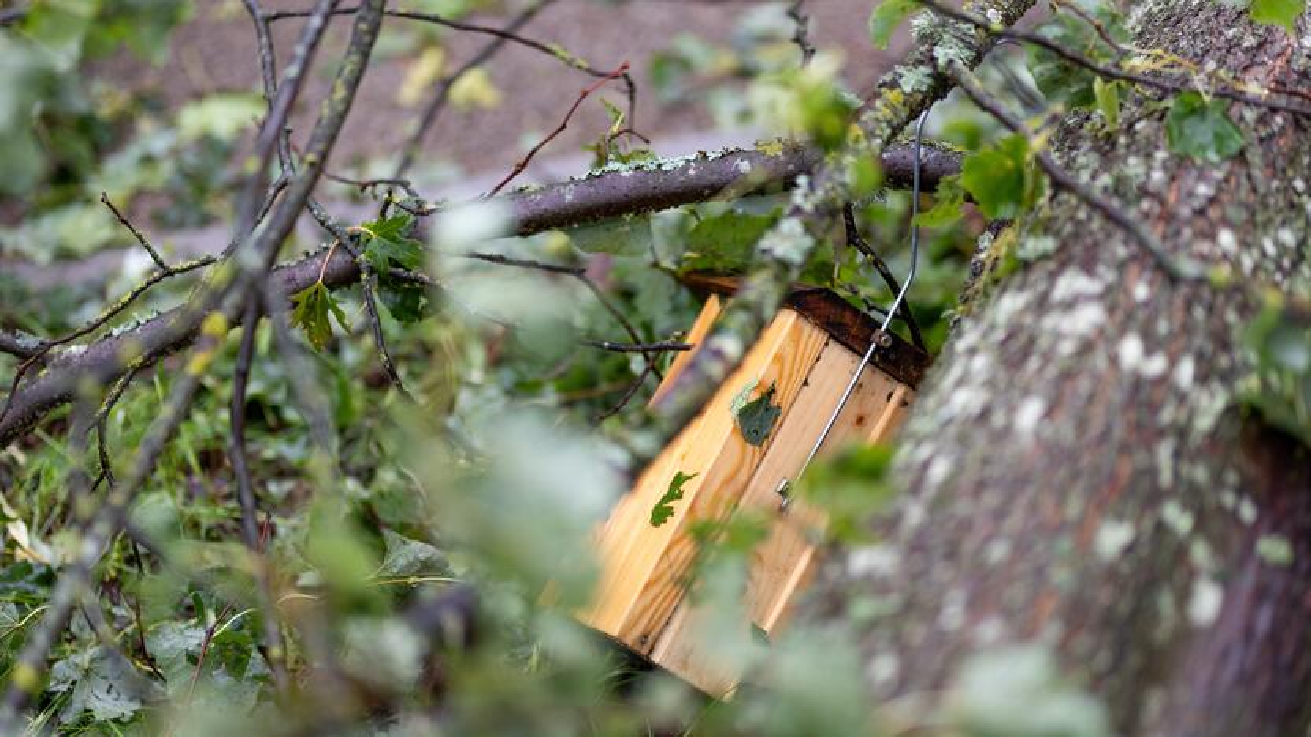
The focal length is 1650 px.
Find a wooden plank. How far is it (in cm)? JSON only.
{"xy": [799, 520], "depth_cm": 98.7}
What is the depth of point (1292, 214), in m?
0.90
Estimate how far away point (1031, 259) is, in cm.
87.1
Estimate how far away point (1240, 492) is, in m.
0.79
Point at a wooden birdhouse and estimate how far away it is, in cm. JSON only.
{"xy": [746, 474], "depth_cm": 103.1}
